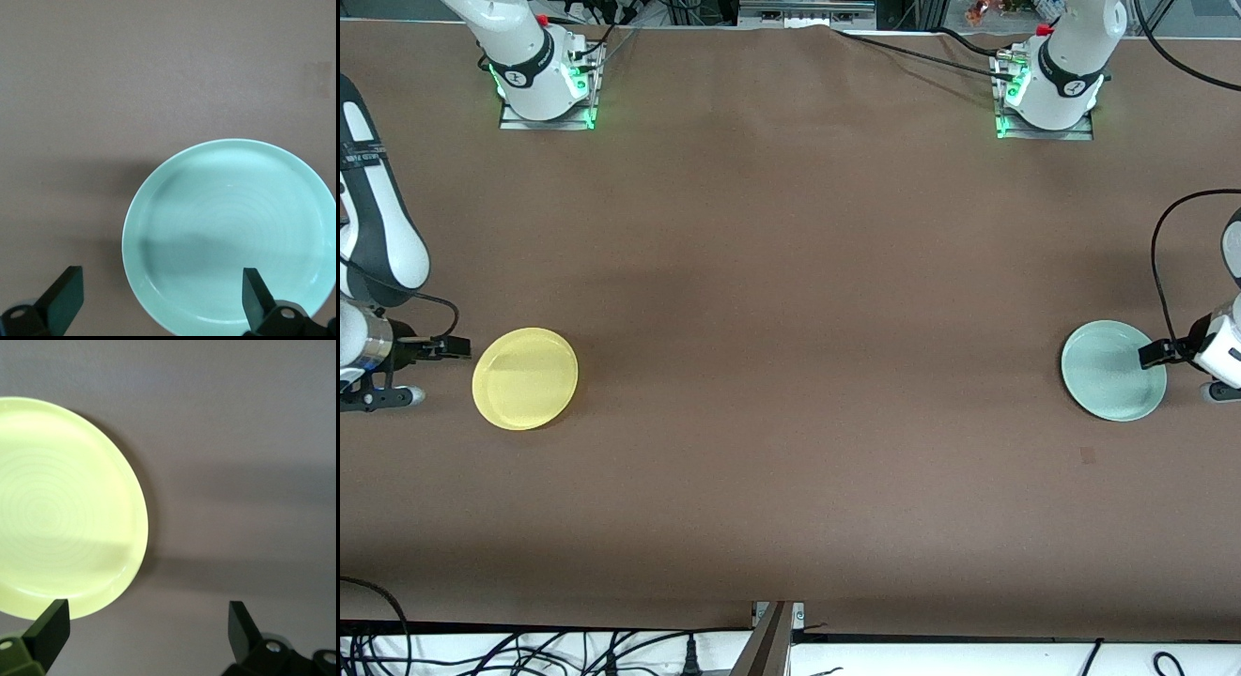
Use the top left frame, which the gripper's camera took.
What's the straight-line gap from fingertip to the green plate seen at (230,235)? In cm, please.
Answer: 9.1
